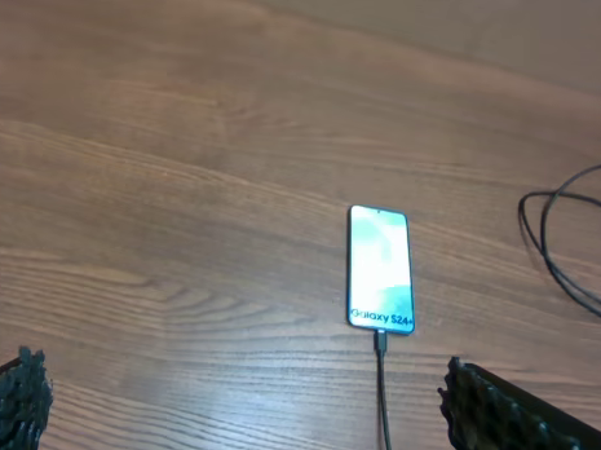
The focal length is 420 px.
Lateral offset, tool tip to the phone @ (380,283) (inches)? right: 5.9 in
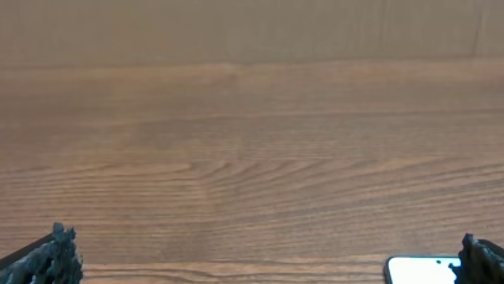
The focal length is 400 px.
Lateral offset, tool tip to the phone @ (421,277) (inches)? right: 4.1 in
